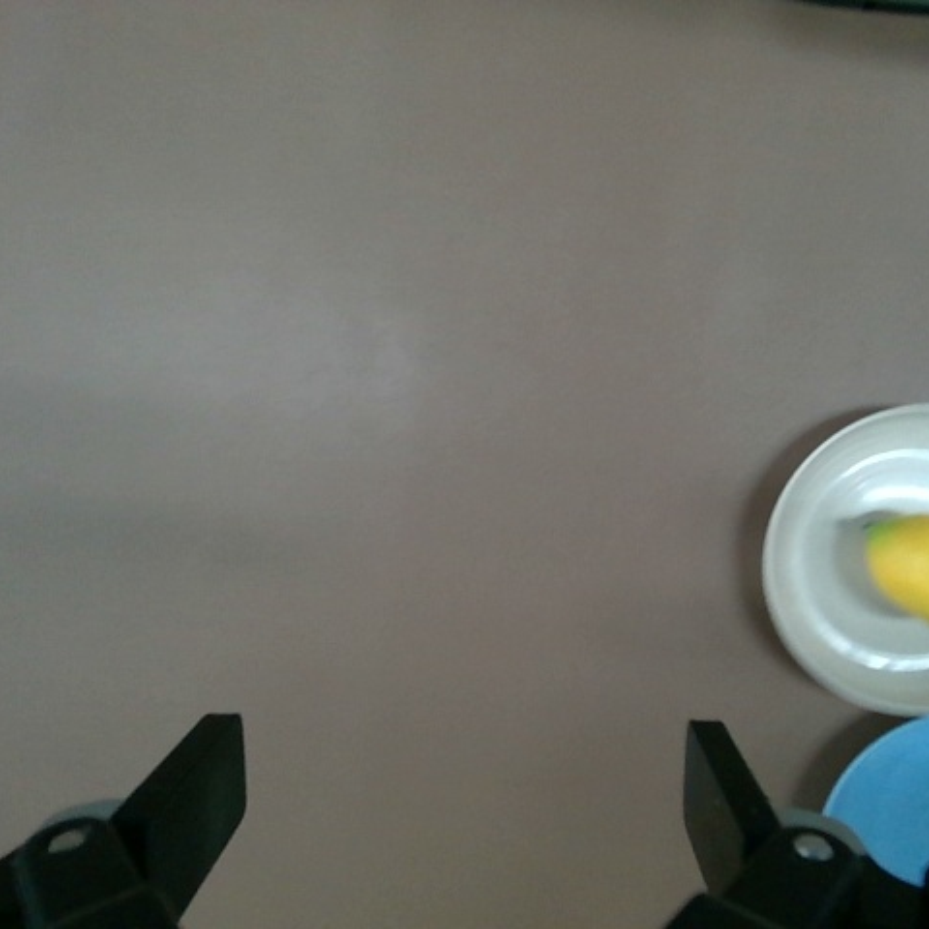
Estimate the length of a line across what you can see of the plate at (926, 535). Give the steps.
Real span ≈ 19.9 cm
Opposite edges: (926, 405), (926, 713)
Span in the image = 713 − 405 = 308 px
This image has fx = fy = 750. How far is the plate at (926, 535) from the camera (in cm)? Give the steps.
Distance from the camera = focal length × real span / span in the image = 750 × 19.9 / 308 = 48.5 cm
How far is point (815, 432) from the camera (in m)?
0.494
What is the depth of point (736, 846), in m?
0.115
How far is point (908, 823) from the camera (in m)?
0.500
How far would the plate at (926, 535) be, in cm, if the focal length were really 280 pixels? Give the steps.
Distance from the camera = focal length × real span / span in the image = 280 × 19.9 / 308 = 18.1 cm
